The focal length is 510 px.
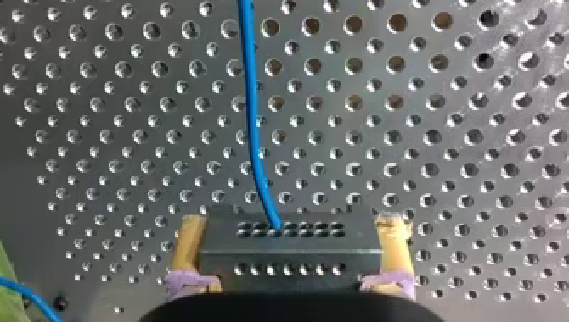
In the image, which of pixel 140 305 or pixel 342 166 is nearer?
pixel 342 166

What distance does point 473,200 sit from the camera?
28.4cm

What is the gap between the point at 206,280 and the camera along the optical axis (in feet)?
0.36

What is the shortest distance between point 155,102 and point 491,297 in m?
0.23

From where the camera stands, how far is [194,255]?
112 mm

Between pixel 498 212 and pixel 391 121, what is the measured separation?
8.2 centimetres

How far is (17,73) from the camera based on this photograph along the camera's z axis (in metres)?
0.28

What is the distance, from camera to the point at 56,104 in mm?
289

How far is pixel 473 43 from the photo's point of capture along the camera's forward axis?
0.794 feet

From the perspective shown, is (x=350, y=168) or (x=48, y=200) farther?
(x=48, y=200)

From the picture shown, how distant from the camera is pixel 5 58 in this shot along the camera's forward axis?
278 millimetres

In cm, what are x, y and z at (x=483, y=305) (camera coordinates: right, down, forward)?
(12.4, 9.1, 32.1)

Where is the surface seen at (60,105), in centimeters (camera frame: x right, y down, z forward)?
(-12.7, -3.1, 29.1)

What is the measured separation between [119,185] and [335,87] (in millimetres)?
144

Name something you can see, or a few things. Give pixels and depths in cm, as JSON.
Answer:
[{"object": "black connector", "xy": [289, 251], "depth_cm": 10.7}]

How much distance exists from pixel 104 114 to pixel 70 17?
5.4 cm

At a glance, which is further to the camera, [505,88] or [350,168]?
[350,168]

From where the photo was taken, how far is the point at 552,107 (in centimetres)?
25.2
